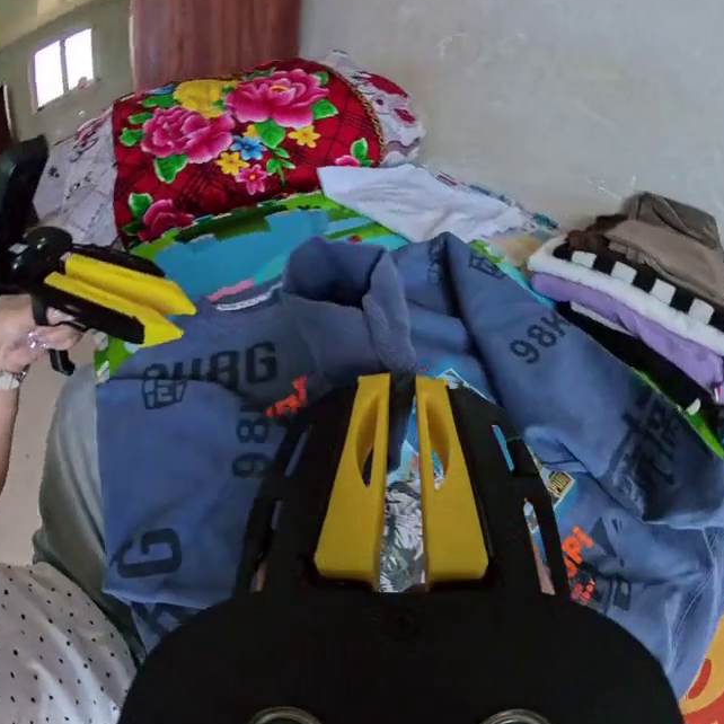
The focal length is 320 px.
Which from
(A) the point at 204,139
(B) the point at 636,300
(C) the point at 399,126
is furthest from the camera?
(C) the point at 399,126

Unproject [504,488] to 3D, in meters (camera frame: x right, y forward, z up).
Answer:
(0.035, 0.069, -0.031)

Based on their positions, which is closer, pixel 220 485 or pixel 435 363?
pixel 220 485

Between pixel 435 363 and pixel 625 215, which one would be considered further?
pixel 625 215

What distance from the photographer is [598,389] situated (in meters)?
0.254

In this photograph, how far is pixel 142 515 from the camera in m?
0.212

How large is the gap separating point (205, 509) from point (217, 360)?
164 millimetres

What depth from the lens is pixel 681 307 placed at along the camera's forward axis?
0.263 m

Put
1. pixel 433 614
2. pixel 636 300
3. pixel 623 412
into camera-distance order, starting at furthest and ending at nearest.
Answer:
pixel 636 300
pixel 623 412
pixel 433 614

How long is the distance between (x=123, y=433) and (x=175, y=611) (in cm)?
17.7

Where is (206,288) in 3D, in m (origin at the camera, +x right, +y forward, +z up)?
(-0.225, 0.428, 0.107)

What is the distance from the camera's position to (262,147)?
0.571m

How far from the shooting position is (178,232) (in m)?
0.528

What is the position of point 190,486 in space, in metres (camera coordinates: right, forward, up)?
(-0.146, 0.234, -0.100)

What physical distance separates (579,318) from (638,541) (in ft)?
0.988

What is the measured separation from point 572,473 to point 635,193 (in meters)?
0.570

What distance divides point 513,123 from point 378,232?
1.436 ft

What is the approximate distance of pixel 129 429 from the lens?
0.269 meters

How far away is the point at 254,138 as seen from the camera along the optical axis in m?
0.568

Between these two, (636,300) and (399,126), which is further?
(399,126)

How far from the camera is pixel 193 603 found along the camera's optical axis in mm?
170

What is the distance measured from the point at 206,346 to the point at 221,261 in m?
0.194

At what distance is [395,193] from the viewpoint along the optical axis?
61.6cm
